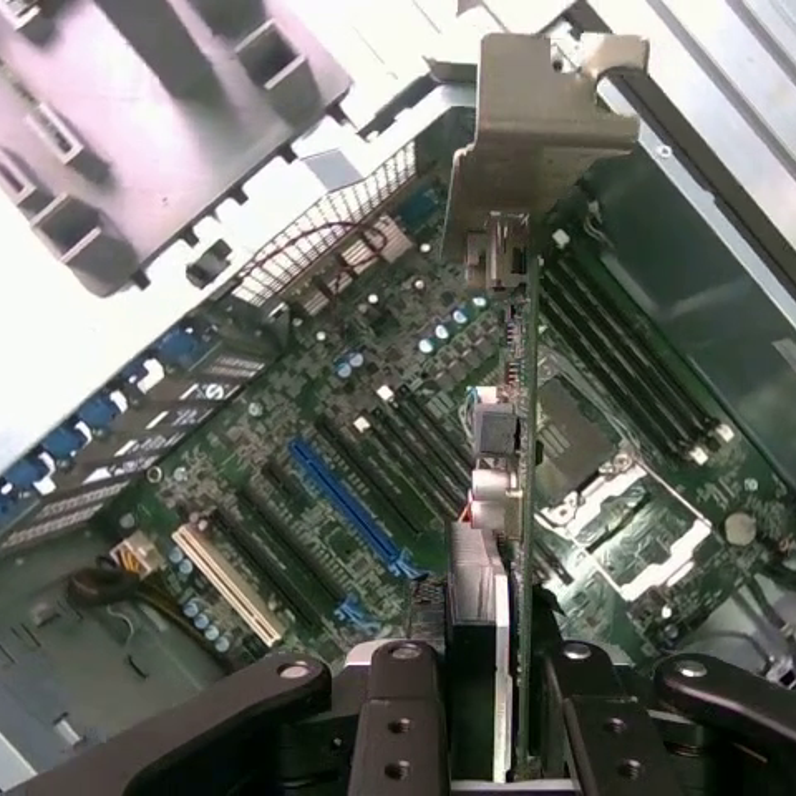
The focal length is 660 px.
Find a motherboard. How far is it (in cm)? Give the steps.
Position in the image: (294, 521)
Edge pixels: (229, 662), (656, 328)
Apparent size = sqrt((656 - 229)^2 + (662 - 328)^2) = 542 px
True size ≈ 32.0 cm
Distance from the camera = focal length * true size / apparent size = 660 * 32.0 / 542 = 39.0 cm
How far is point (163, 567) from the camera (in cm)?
38.2
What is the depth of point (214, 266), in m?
0.235
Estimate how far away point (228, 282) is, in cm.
24.0
